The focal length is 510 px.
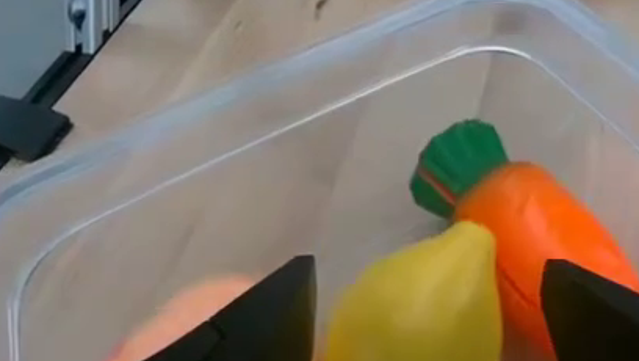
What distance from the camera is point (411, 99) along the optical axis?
0.214 metres

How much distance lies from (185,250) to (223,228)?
0.015 m

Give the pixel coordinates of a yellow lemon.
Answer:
[412, 339]

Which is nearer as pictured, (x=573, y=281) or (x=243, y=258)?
(x=573, y=281)

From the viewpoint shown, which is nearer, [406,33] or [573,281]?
[573,281]

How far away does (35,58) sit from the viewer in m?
0.288

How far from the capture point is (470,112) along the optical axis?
0.203 metres

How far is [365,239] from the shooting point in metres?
0.179

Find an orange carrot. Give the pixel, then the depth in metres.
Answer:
[554,236], 0.124 metres

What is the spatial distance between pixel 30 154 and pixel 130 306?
9.6 cm

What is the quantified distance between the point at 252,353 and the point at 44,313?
0.155 meters

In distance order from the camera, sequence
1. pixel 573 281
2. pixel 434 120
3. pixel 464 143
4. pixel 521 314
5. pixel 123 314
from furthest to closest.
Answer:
pixel 434 120 > pixel 123 314 > pixel 464 143 > pixel 521 314 > pixel 573 281

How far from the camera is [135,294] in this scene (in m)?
0.187

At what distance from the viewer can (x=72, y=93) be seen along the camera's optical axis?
26.3cm

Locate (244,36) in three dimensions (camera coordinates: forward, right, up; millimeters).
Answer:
(262, -36, 72)

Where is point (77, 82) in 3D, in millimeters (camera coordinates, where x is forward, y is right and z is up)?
(267, -118, 48)

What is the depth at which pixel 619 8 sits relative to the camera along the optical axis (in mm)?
221

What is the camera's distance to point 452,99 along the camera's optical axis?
0.209m
